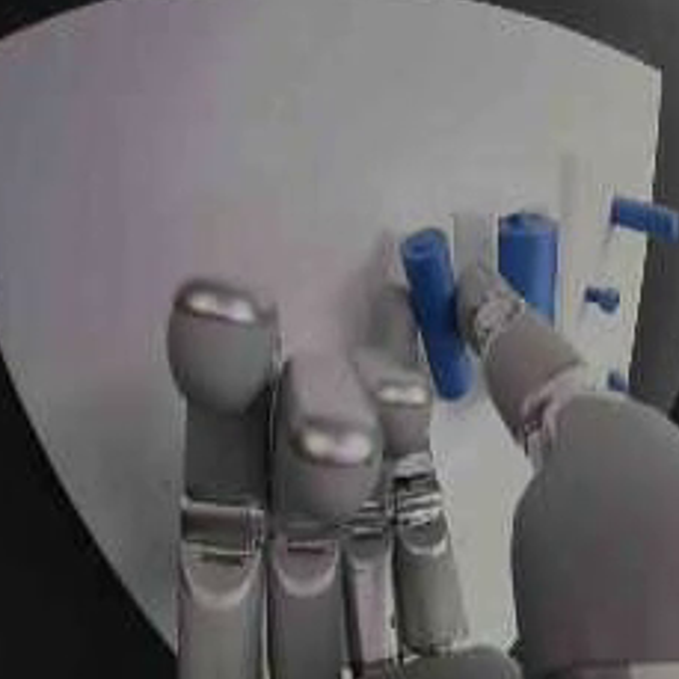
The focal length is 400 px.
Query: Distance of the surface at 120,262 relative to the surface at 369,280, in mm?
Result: They're about 75 millimeters apart.
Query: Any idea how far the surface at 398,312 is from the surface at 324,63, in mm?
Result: 71 millimeters
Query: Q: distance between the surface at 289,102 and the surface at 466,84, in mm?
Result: ~68 millimeters
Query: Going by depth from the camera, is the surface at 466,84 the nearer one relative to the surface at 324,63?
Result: no
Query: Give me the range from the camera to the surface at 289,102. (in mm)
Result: Roughly 108 millimeters.
